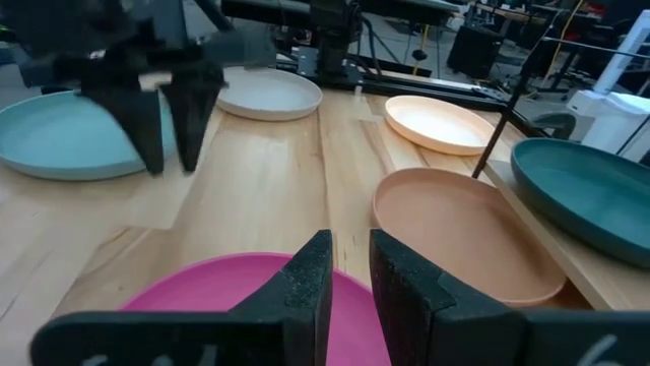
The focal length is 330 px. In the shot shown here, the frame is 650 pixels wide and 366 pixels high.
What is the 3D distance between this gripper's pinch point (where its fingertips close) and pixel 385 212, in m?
0.241

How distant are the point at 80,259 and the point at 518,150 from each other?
407 millimetres

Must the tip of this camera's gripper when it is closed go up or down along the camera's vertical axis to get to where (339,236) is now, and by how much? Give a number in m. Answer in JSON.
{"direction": "down", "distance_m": 0.028}

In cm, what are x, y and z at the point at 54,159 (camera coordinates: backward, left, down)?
(-31.9, 26.3, -2.6)

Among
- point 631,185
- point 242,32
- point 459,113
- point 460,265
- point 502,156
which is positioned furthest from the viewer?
point 459,113

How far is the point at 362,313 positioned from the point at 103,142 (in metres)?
0.325

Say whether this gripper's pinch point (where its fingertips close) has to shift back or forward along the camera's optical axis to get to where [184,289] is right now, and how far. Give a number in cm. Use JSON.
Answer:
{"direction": "forward", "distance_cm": 11.4}

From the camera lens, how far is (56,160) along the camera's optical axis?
318 millimetres

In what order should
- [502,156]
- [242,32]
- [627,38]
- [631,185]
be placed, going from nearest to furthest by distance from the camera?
[242,32] → [631,185] → [502,156] → [627,38]

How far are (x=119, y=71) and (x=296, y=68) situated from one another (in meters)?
0.410

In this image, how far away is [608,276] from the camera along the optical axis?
253mm

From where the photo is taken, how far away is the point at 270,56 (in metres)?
0.223

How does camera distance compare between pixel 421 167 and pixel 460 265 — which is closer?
pixel 460 265

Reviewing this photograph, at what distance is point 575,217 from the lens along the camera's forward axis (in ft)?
0.866

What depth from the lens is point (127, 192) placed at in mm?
302

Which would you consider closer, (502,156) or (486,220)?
(486,220)

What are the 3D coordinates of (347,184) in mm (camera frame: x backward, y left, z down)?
(-374, -27, -1)

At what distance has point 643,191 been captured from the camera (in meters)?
0.346

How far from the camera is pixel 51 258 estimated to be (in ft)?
0.766

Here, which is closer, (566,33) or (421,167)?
(421,167)

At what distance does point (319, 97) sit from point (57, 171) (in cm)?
35.1

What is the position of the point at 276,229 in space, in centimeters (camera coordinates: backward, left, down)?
(-29.7, 4.2, 3.9)

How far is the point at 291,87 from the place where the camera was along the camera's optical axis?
0.571 m

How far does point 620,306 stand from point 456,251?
119mm

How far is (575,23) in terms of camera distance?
322.9 cm

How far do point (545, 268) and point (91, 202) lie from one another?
1.382ft

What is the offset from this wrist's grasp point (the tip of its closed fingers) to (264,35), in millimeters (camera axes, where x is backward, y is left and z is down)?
(-106, 49, -117)
